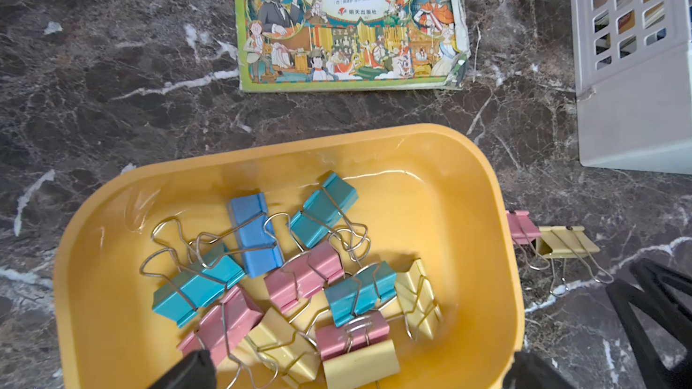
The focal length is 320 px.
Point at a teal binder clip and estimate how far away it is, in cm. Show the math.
Pixel: (357, 293)
Edges: (330, 308), (395, 273)
Span in pixels = √((395 − 330)² + (308 − 273)²) = 74 px
Physical span ≈ 5.1 cm
Depth = focal length × physical span / span in pixels = 320 × 5.1 / 74 = 22.1 cm
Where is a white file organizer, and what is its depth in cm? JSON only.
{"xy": [679, 110], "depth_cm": 22.6}
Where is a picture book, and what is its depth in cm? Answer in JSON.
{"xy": [350, 14], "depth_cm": 25.3}
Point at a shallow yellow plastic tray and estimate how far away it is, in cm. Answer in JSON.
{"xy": [432, 211], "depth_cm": 25.7}
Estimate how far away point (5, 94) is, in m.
0.201
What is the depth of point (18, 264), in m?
0.195
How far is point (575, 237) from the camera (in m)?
0.278
